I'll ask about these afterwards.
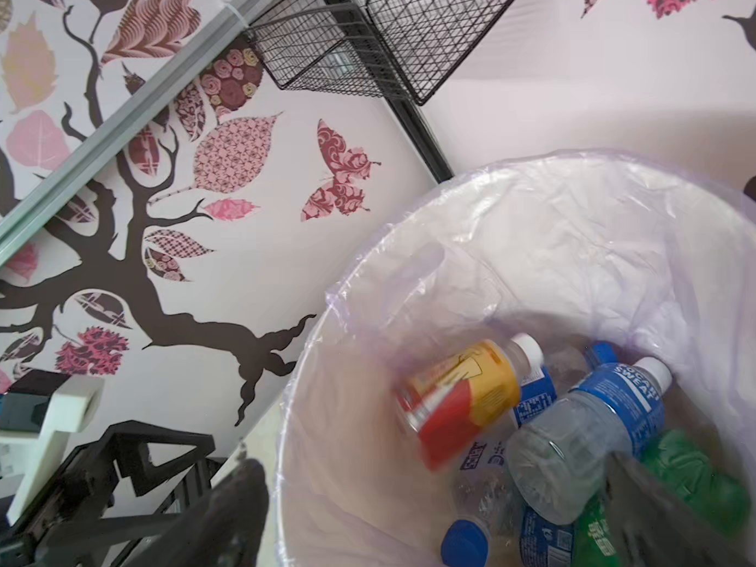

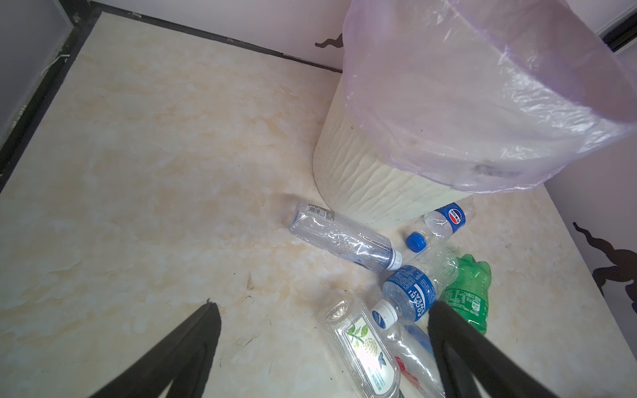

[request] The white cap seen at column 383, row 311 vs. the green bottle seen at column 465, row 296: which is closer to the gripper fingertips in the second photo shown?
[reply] The white cap.
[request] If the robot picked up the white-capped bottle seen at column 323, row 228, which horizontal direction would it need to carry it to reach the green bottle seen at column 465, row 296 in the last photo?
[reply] Right.
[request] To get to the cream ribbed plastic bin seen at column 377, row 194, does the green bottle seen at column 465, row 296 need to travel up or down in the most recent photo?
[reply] Up.
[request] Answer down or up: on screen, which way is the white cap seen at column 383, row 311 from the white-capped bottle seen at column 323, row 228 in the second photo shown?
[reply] Down.
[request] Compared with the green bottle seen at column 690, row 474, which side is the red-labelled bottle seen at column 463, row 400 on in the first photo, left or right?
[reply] Left.
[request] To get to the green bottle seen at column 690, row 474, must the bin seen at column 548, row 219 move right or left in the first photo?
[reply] Right.
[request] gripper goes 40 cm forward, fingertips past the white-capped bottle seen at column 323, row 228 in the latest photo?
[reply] Yes.
